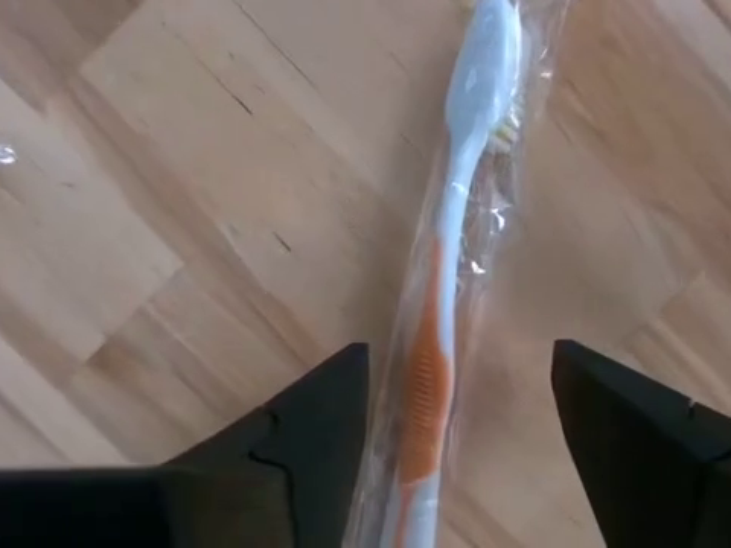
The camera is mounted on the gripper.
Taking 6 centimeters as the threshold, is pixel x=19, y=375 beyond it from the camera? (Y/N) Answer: Y
